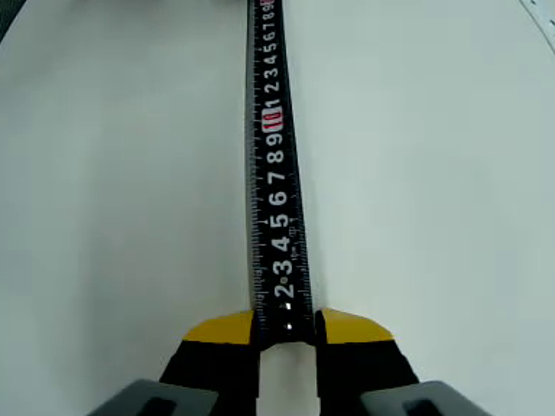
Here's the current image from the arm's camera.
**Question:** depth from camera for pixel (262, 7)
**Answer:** 166 mm.

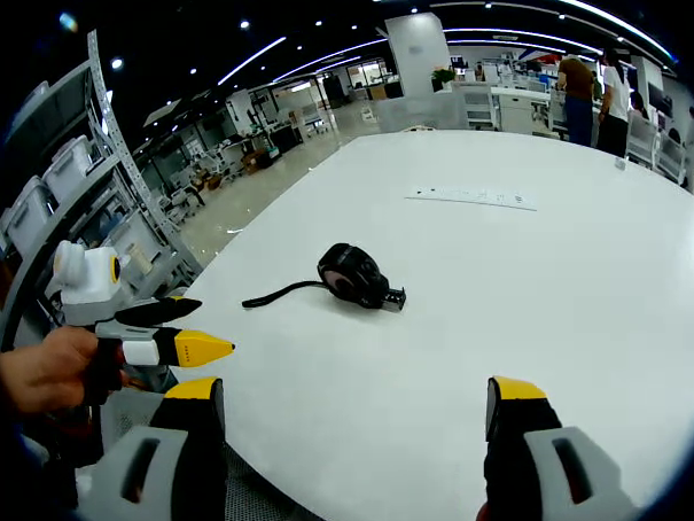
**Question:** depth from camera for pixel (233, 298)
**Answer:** 457 mm.

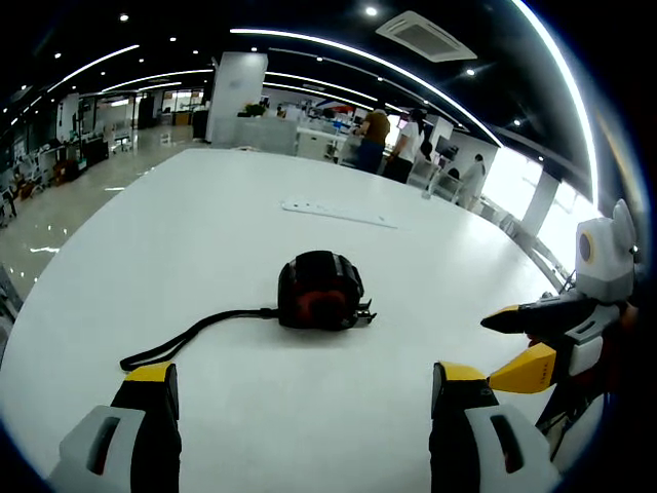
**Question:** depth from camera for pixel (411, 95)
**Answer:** 4169 mm.

